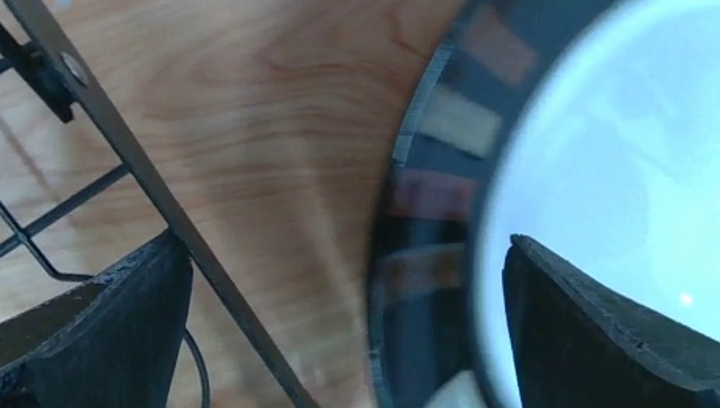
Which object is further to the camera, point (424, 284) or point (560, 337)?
point (424, 284)

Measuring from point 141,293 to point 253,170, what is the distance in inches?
3.75

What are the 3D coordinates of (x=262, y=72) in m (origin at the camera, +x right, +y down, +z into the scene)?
(-0.029, -0.039, 0.196)

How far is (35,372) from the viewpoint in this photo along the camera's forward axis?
76mm

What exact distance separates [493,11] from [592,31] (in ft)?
0.109

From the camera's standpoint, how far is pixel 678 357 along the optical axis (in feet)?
0.277

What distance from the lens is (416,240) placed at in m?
0.155

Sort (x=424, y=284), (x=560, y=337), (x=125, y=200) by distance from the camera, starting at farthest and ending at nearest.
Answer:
(x=125, y=200)
(x=424, y=284)
(x=560, y=337)

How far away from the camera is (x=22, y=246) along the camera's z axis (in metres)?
0.188

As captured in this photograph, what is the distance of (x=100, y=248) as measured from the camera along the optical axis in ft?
0.638

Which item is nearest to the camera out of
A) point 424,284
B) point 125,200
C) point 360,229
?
point 424,284

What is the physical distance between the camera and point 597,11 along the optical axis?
160 millimetres

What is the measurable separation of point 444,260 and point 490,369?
1.34 inches

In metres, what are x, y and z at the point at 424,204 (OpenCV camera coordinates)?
(0.015, 0.000, 0.153)

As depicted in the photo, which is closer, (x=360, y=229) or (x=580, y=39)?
(x=580, y=39)

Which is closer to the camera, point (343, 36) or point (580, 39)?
point (580, 39)

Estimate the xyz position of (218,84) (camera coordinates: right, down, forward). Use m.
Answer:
(-0.041, -0.035, 0.194)

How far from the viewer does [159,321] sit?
122mm

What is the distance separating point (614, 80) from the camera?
0.171m

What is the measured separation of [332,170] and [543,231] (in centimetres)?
6.8

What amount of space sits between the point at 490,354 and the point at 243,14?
4.54 inches

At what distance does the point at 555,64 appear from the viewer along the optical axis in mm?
159

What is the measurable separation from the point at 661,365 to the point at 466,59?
0.271 feet
